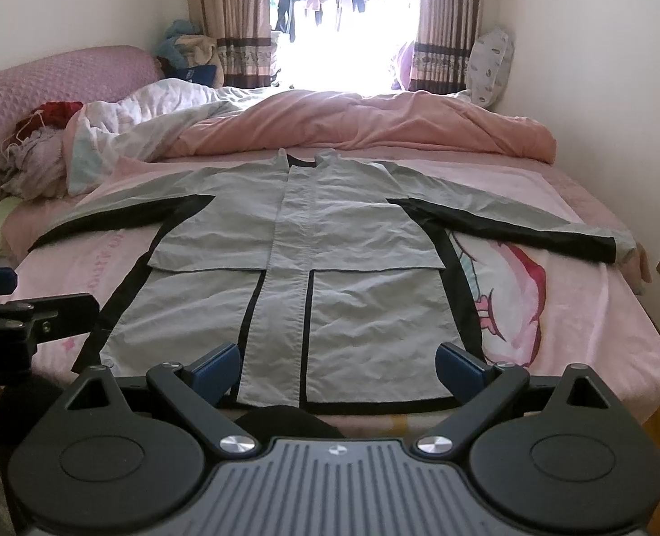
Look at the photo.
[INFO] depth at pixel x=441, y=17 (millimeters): 2082
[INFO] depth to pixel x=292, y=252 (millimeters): 517
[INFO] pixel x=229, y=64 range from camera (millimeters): 2224
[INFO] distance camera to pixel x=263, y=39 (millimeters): 2161
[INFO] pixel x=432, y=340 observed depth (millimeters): 385
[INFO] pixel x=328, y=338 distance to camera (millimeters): 384
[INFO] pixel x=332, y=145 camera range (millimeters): 1030
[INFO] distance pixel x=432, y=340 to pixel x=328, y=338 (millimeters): 125
